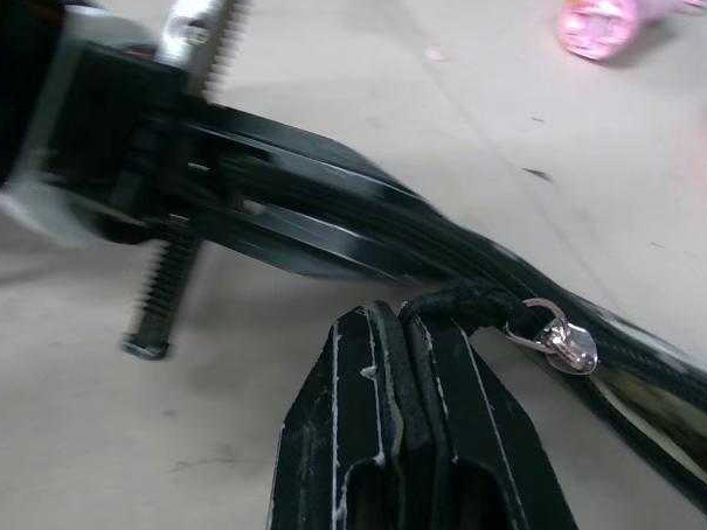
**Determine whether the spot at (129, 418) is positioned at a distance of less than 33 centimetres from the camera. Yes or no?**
Yes.

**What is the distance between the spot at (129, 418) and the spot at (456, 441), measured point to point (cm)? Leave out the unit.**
12.2

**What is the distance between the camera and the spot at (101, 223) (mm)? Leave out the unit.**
123

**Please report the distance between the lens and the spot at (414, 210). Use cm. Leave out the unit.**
10.2

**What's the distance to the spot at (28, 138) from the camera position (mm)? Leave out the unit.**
102

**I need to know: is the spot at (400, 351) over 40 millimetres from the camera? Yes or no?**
Yes.

